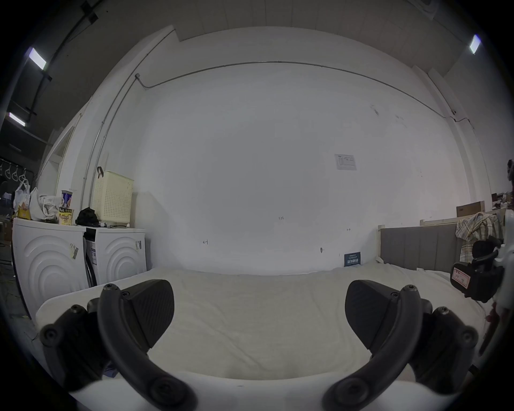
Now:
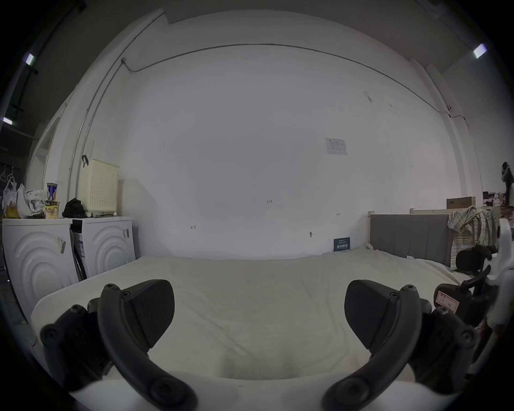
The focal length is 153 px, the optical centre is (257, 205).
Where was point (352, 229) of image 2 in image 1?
[362, 243]
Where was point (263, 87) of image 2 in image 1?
[272, 105]
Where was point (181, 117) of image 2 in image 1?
[194, 134]
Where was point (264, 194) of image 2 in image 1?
[275, 211]
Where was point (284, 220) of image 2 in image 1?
[295, 237]
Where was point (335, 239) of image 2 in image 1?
[346, 255]
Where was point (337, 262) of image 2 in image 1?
[347, 275]
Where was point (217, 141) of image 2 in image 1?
[230, 158]
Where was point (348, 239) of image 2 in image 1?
[358, 254]
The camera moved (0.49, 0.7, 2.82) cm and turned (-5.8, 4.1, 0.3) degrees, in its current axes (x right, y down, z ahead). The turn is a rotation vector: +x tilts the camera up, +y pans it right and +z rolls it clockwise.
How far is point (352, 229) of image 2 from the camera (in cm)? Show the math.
Match in image 1: (362, 243)
Lens distortion: too large to triangulate
Depth ≈ 121.9 cm
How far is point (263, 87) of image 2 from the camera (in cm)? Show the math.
Match in image 1: (272, 105)
Lens distortion: too large to triangulate
Depth ≈ 127.9 cm
